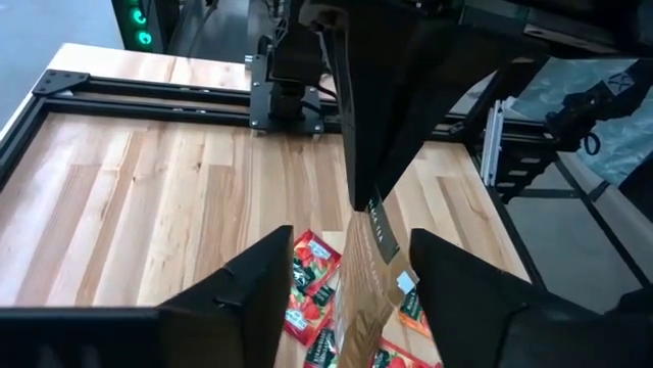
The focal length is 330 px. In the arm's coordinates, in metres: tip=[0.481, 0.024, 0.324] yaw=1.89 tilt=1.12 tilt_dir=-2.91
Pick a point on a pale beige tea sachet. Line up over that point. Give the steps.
Pale beige tea sachet: pixel (369, 291)
Going straight down, the gripper lands at: (351, 263)
Error right in the image ≈ 0.004 m
Error up in the image ≈ -0.013 m
Image right, in the arm's axes = (cos(yaw), sin(yaw)) = (cos(1.89), sin(1.89)) = (-0.314, 0.949)
Image up, in the arm's axes = (-sin(yaw), cos(yaw)) = (-0.949, -0.314)
Move = error right * image right + error up * image up = 0.004 * (-0.314, 0.949) + (-0.013) * (-0.949, -0.314) = (0.011, 0.008) m
Target = tip + move = (0.481, 0.024) + (0.011, 0.008) = (0.492, 0.032) m
Distance to move = sqrt(0.011^2 + 0.008^2) = 0.014 m
Lined up before moving (within 0.02 m)? 0.014 < 0.02, so yes
